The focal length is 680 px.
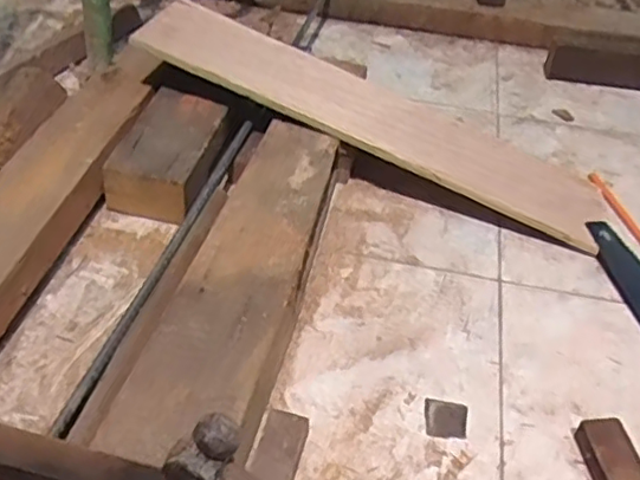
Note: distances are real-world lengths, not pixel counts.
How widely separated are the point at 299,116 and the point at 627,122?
594 millimetres

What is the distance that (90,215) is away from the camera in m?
0.88

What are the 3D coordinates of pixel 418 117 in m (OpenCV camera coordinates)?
(0.145, -0.180, 1.007)

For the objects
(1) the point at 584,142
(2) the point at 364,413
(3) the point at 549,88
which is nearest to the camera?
(2) the point at 364,413

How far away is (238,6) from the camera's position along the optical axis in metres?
1.39

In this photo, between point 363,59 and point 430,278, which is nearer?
point 430,278

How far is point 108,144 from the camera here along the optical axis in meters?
0.90

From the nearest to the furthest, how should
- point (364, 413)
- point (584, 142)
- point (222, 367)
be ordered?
point (222, 367) → point (364, 413) → point (584, 142)

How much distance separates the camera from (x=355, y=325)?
0.80 metres

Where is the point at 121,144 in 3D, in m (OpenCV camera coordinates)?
(-0.262, -0.126, 0.901)

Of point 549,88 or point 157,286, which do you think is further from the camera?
point 549,88

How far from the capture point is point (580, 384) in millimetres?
759

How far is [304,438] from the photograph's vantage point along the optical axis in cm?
66.3

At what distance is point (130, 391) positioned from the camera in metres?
0.62

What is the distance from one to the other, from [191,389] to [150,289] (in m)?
0.17

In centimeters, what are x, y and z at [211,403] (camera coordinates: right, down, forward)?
(-9.9, 14.9, 62.1)

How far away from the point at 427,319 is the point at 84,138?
0.51 m

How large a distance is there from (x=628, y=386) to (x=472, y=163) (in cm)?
35.6

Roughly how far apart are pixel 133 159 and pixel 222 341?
1.047 ft

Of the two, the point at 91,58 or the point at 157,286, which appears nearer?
the point at 157,286

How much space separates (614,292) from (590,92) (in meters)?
0.51

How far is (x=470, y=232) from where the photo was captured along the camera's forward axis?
932 mm

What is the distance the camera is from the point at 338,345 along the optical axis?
0.77m
